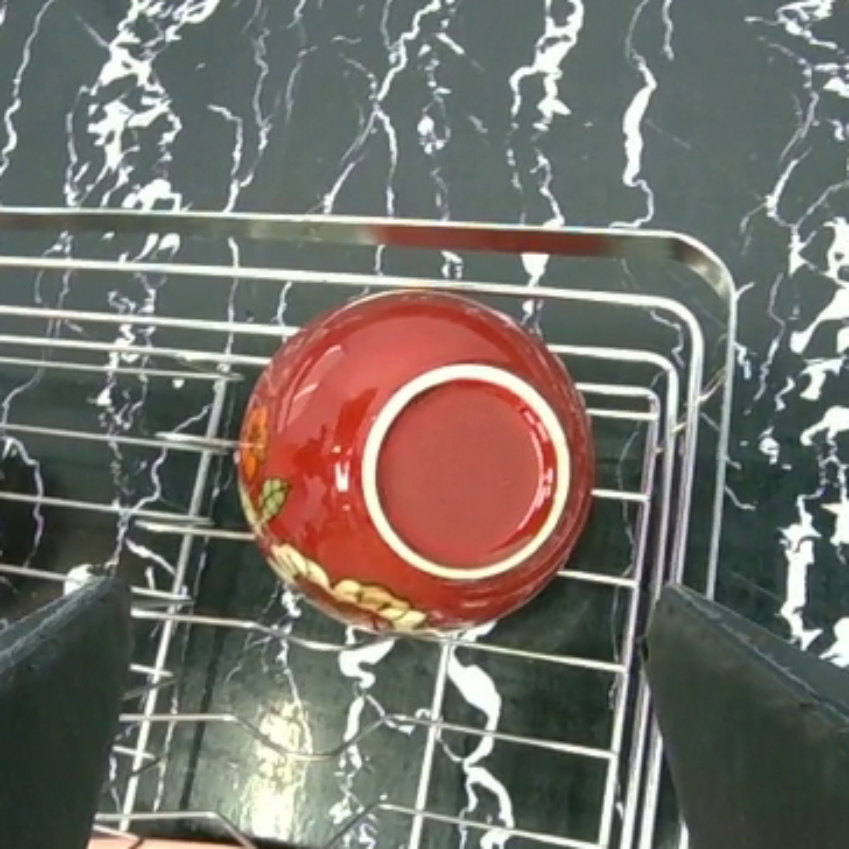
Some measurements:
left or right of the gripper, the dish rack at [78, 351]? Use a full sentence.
To bring the tool in line with the dish rack at [78, 351], nudge it left.
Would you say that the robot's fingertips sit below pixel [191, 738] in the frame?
No.
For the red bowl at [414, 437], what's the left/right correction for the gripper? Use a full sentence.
To be in line with the red bowl at [414, 437], the fingertips should slide 0.3 inches right.
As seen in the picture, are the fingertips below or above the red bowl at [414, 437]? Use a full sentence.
In the picture, the fingertips are below the red bowl at [414, 437].
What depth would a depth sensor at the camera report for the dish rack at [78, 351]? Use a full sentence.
The dish rack at [78, 351] appears at a camera distance of 16.9 inches.
